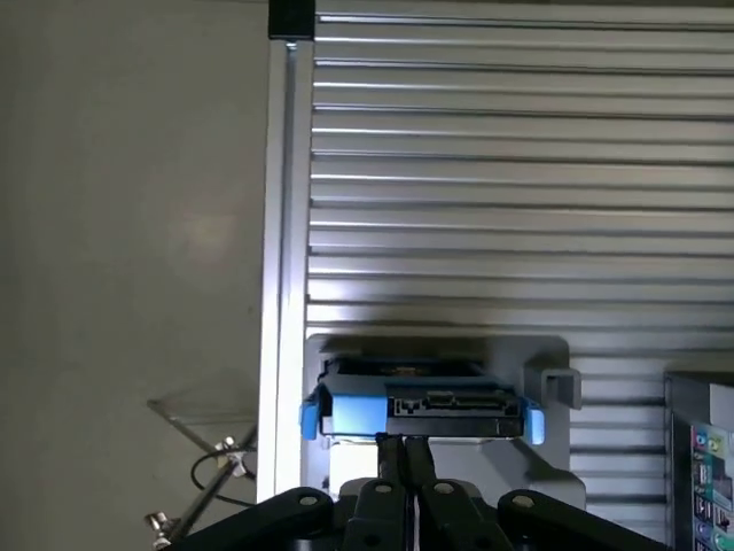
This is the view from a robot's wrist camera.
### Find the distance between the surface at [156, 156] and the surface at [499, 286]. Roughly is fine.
1136 mm

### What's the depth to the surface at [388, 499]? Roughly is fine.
98 mm

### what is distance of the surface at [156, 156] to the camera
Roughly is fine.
1220 mm

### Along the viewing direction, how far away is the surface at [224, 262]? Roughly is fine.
1207 mm

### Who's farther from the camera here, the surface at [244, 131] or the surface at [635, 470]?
the surface at [244, 131]

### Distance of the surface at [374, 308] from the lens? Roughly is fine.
377 mm

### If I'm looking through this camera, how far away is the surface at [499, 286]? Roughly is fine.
378 mm

